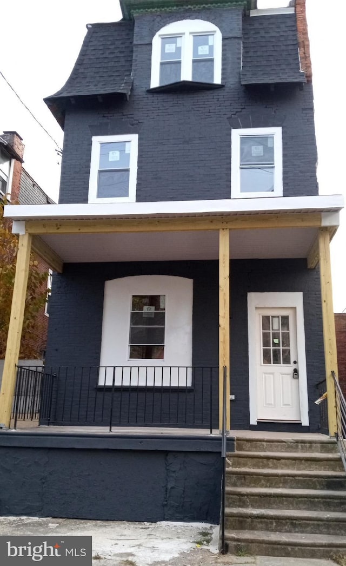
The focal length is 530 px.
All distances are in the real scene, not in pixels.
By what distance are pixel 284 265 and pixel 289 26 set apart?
488 centimetres

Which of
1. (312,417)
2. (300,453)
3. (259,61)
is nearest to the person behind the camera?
(300,453)

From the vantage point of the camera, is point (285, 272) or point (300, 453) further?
point (285, 272)

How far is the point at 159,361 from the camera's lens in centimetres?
871

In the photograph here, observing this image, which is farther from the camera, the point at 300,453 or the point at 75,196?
the point at 75,196

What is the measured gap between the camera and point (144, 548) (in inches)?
208

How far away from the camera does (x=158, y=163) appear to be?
375 inches

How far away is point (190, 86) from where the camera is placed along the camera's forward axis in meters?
9.76

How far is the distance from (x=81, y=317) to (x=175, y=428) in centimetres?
251

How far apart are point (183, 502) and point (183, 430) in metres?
1.26

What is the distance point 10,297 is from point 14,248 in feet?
4.33

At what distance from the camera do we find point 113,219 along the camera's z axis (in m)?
7.55

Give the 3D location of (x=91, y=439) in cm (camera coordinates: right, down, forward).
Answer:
(-103, 197, 670)

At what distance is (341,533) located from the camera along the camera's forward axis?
5340mm

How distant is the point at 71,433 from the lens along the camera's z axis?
22.2ft

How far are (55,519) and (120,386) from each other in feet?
8.37

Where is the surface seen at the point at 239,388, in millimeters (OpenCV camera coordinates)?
(1050, 1675, 8391)

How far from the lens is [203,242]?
27.0 ft

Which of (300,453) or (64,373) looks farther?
(64,373)

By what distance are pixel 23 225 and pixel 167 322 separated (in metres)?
2.82

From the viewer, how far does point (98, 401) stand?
8.70m

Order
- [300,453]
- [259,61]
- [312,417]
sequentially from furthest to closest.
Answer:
[259,61] > [312,417] > [300,453]

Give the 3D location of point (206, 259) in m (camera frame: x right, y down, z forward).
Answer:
(0.57, -0.40, 8.98)
